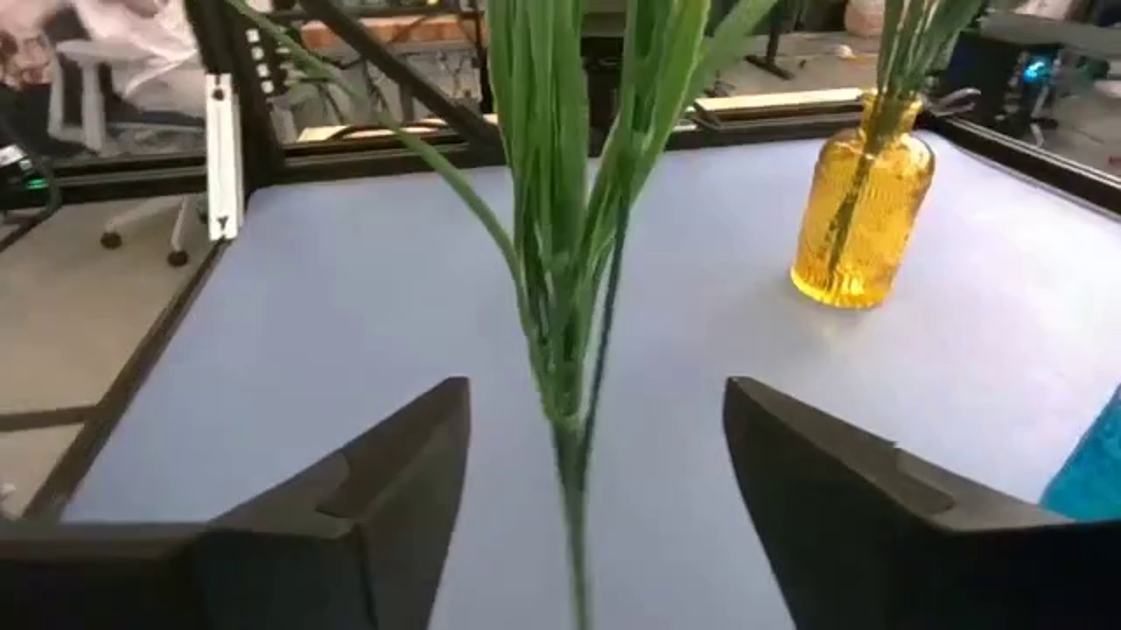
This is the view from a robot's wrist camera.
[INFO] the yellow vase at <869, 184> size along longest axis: 125 millimetres.
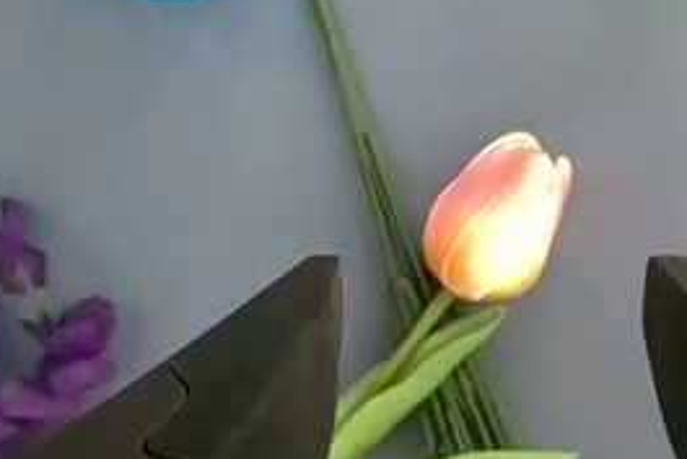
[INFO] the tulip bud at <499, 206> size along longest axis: 48 millimetres.
